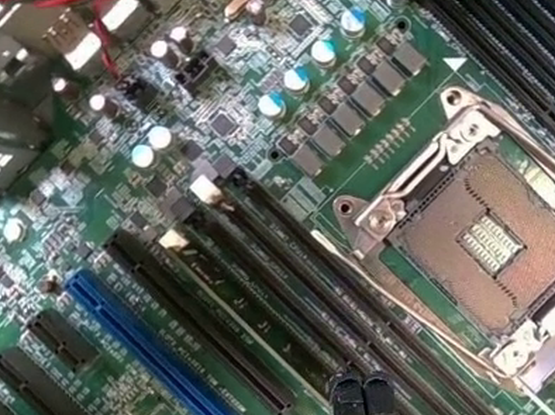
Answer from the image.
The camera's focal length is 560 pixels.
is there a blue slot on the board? yes, there's a long blue slot toward the lower left.
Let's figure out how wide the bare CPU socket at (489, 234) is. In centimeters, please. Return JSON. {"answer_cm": 5.8}
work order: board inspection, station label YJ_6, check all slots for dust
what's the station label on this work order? it's YJ_6
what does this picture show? it's a close-up from above of a green computer circuit board with long slots, small round capacitors and a big square socket in a metal frame, with dark gripper tips at the bottom edge.
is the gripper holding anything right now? no, it doesn't look like it's holding anything.
